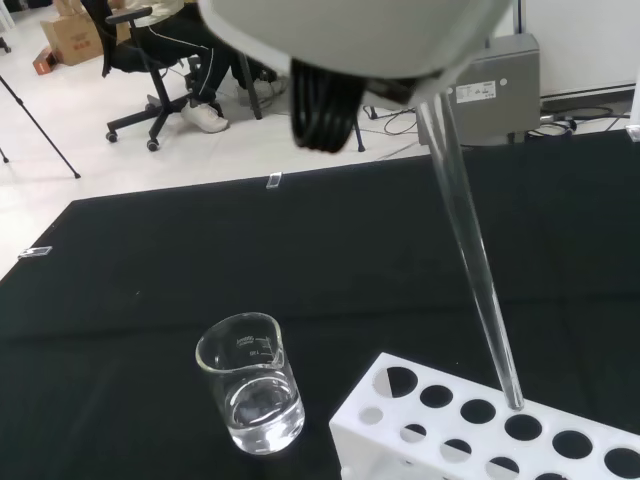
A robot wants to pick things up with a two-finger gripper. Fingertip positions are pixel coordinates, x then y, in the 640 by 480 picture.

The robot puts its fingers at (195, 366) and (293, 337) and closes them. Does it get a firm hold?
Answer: Yes

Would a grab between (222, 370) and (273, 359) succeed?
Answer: No

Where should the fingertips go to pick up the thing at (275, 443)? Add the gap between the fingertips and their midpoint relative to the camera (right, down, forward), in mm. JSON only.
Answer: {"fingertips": [[193, 389], [299, 347]], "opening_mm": 89, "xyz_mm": [-60, 102, 489]}

